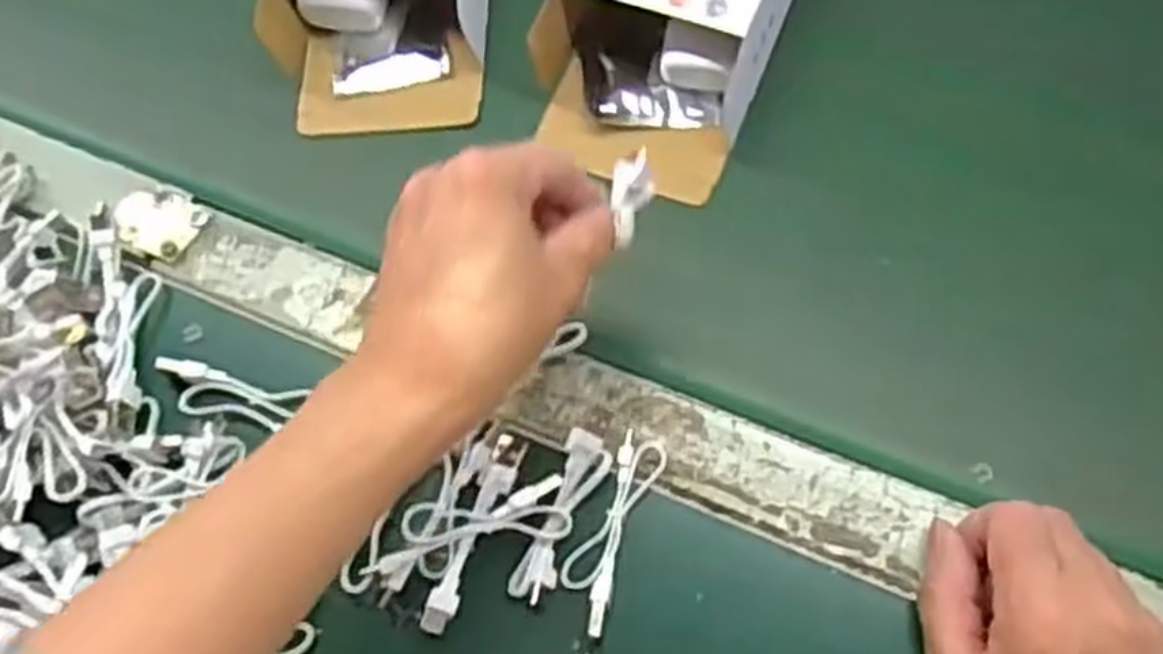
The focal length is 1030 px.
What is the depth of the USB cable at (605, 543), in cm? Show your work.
Edge pixels: (658, 442), (585, 636)
Physical size: about 8.2 cm
Size in the image = sqrt((658 - 585)^2 + (636 - 442)^2) = 207 px
Distance = focal length * physical size / size in the image = 1030 * 8.2 / 207 = 40.8 cm
